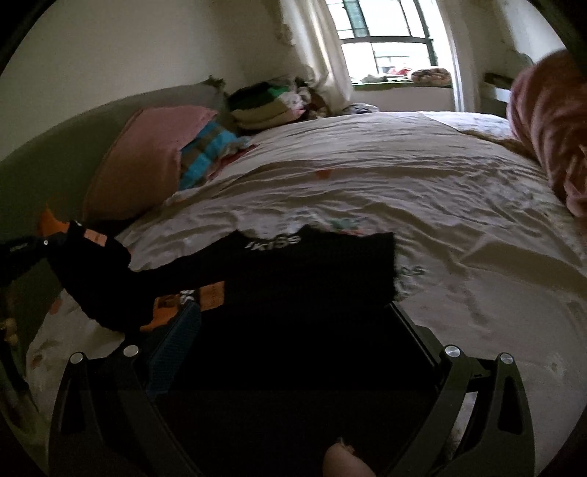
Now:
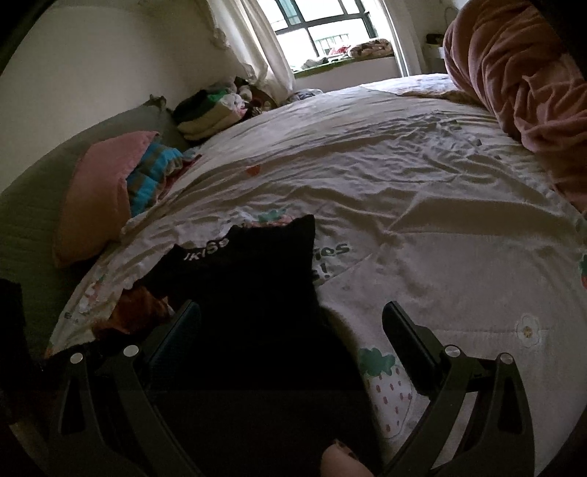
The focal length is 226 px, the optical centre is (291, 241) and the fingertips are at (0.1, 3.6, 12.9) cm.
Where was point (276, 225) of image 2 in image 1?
[353, 234]
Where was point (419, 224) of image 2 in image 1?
[484, 262]
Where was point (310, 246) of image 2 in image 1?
[394, 262]
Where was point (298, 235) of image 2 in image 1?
[378, 249]
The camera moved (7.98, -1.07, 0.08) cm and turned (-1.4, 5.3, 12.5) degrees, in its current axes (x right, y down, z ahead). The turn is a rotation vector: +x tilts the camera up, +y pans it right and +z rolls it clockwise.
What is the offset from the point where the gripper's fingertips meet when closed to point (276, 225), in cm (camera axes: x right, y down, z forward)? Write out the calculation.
Same point in image 1: (353, 234)
Lens distortion: small
With the camera's turn undone = (353, 234) rotated by (1.4, -5.3, -12.5) degrees = (328, 218)
Parallax in x = 328 - 276 = 52 px
Pixels from centre = 328 - 291 = 37 px
Depth = (focal length * move right - pixels from centre * move ahead) / parallax = (226 * 7.98 - 37 * 0.08) / 52 = (1803.48 - 2.96) / 52 = 1800.52 / 52 = 34.6 cm
Right of the camera = (x - centre x) * depth / focal length = (276 - 291) * 34.6 / 226 = -2.3 cm
Down from the camera = (y - centre y) * depth / focal length = (225 - 241) * 34.6 / 226 = -2.4 cm
From the fingertips = (right, down, depth) - fingertips = (-2.3, -2.4, 34.6) - (0.1, 3.6, 12.9) = (-2.4, -6.0, 21.7) cm
Between the fingers? no
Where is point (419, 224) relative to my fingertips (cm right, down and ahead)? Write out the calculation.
Same point in image 1: (484, 262)
Lens distortion: too large to triangulate
Estimated depth ≈ 23.4 cm
Right of the camera ≈ 15.0 cm
Down from the camera ≈ -2.0 cm
From the fingertips = (right, down, depth) - fingertips = (15.0, -2.0, 23.4) - (0.1, 3.6, 12.9) = (14.9, -5.6, 10.5) cm
Between the fingers? no
